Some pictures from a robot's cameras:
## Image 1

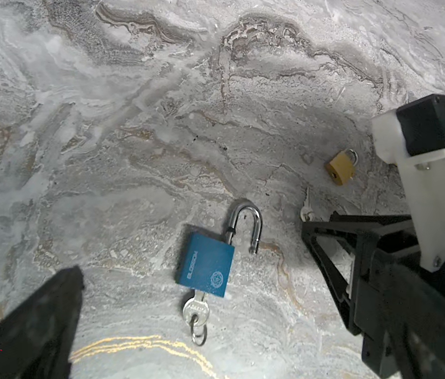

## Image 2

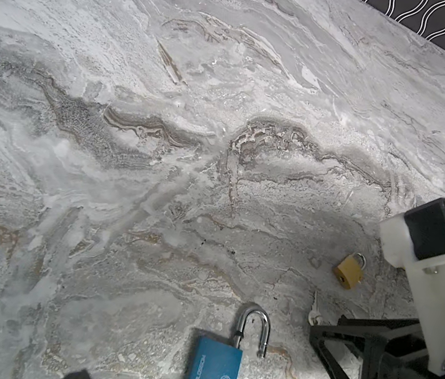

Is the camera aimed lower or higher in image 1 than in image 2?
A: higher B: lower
B
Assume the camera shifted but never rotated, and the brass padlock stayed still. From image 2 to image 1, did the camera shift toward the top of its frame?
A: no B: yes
A
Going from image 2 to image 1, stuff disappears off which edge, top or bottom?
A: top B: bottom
A
